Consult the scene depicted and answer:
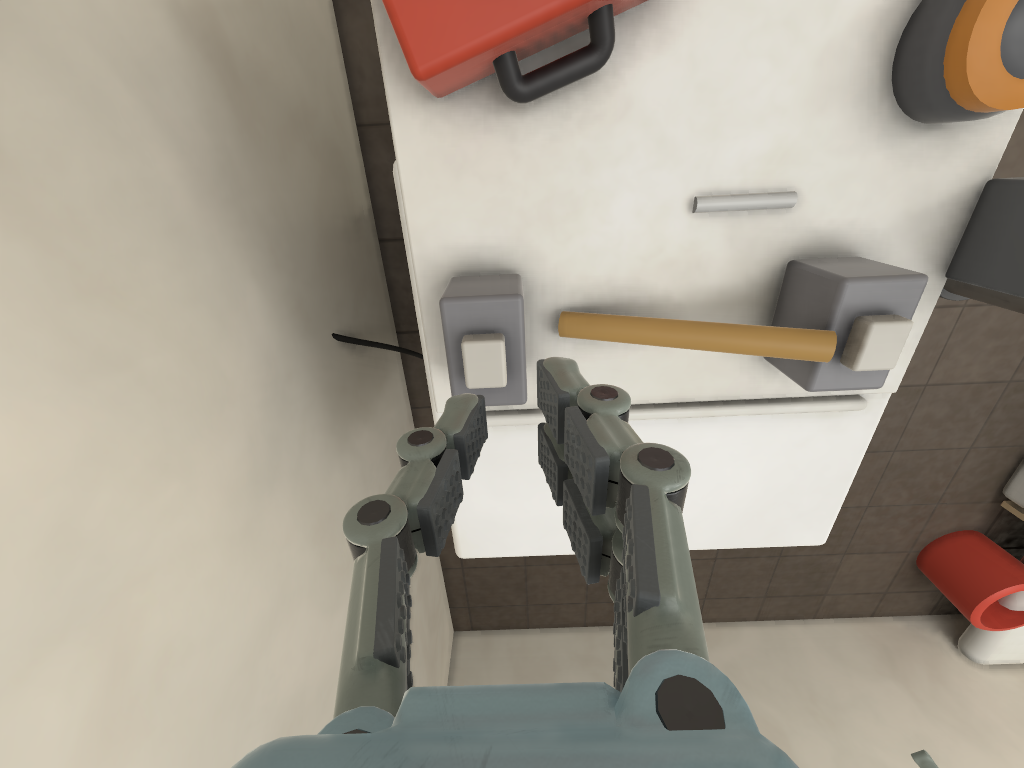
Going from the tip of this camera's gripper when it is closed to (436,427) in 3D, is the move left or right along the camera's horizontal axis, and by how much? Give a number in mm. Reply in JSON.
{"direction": "left", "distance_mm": 24}

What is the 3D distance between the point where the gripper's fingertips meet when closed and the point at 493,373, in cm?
24.6

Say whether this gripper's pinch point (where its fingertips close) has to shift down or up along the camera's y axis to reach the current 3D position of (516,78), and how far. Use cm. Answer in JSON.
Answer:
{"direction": "up", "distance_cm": 26.6}

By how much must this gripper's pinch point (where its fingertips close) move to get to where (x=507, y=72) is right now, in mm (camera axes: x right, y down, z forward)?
(-4, -267, 188)

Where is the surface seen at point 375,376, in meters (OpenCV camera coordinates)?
(-0.392, -0.022, 1.179)

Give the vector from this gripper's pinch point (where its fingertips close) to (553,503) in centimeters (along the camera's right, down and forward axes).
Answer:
(6.4, 16.8, 48.4)

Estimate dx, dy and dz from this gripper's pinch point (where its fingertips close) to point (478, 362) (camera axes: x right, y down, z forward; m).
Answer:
(-0.031, -0.035, 0.239)

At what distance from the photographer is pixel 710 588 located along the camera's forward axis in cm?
204.1

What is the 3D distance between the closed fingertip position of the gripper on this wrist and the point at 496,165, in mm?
349

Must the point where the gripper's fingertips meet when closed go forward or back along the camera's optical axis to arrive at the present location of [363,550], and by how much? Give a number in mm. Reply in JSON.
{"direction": "back", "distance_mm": 52}

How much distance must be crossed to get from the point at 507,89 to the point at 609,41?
87 millimetres

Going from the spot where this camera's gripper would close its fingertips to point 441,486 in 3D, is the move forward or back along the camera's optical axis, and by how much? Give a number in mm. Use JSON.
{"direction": "back", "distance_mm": 38}

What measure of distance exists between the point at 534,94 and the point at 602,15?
0.071 m

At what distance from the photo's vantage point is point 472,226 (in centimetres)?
43.3

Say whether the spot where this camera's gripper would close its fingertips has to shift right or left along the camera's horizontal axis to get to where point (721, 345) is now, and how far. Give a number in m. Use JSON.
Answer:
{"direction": "right", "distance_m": 0.208}

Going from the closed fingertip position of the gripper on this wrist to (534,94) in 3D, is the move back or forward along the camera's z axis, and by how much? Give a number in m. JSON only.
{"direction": "forward", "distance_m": 0.204}

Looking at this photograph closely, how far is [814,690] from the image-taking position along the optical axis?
187.8cm

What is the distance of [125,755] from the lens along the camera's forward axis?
41.3 cm

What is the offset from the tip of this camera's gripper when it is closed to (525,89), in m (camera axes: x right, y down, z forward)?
(0.011, -0.262, 0.200)
